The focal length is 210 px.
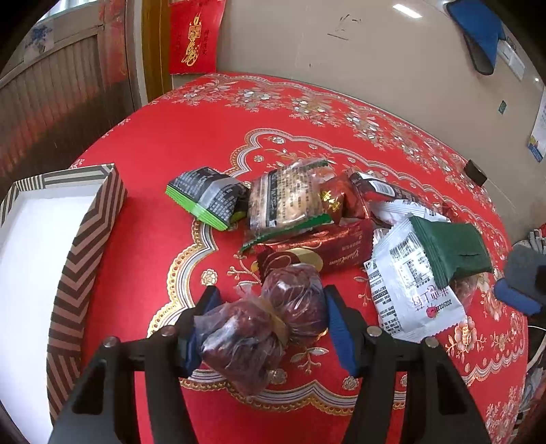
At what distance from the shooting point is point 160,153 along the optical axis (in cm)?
19.7

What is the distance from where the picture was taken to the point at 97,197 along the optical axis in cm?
10.8

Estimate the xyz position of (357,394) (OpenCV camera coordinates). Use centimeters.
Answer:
(5.7, 10.4, 9.8)

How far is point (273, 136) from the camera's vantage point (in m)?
0.237

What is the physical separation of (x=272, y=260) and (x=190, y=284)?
56 millimetres

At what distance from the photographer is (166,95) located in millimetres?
302

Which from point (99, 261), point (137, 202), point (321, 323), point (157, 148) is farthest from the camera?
point (157, 148)

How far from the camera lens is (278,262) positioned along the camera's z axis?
121 mm

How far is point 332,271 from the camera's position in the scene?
0.459ft

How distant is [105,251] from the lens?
127 mm

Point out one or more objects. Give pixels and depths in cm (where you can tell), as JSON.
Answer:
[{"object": "white packet", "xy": [410, 280], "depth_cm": 10.9}, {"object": "dark green packet", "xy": [454, 249]}, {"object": "black-and-green packet", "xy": [208, 196], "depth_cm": 13.1}, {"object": "clear cracker packet", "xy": [287, 202]}, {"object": "red foil packet", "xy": [328, 249], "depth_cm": 12.9}, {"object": "striped box", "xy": [85, 246]}]

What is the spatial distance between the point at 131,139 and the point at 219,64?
406 mm

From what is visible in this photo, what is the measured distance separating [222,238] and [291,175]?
0.066m

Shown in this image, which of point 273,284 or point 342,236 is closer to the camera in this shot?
point 273,284

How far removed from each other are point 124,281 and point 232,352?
0.331 ft

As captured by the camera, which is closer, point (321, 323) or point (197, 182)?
point (321, 323)

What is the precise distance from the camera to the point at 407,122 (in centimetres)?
42.8

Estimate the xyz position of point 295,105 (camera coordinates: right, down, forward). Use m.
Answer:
(0.045, -0.225, 0.312)
